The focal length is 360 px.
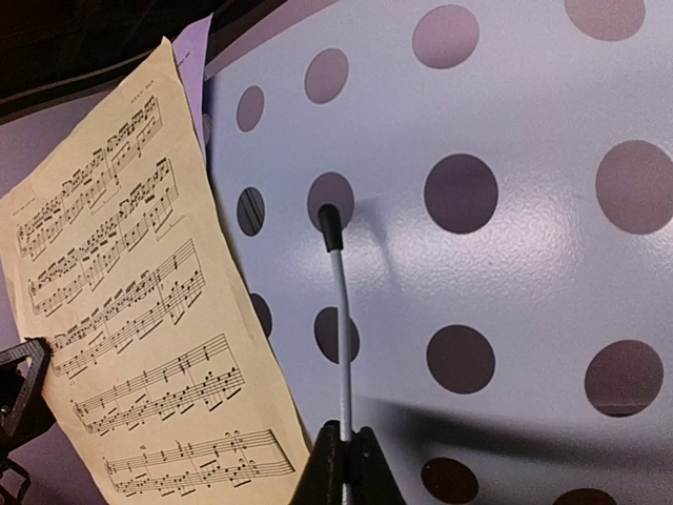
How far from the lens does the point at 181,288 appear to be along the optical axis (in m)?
0.155

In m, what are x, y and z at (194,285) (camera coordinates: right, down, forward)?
(-0.067, 0.016, 0.153)

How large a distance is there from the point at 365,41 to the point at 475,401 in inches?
3.99

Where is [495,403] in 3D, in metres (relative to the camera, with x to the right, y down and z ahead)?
(0.037, 0.037, 0.075)

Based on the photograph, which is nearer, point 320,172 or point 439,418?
point 439,418

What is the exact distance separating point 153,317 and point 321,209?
0.118 m

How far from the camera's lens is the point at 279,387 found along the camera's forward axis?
0.135 metres

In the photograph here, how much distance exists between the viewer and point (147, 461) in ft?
0.530

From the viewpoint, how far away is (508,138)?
69 mm

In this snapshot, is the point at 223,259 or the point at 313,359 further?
the point at 223,259

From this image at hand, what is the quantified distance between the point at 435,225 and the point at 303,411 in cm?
8.9

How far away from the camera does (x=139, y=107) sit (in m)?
0.171

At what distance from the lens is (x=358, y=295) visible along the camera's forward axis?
0.348 feet

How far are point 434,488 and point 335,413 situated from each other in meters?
0.044

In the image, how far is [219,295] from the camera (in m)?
0.148

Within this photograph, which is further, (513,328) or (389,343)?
(389,343)

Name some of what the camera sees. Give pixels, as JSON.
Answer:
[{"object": "thin wire page-holder", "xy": [342, 326]}]

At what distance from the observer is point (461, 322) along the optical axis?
81 millimetres
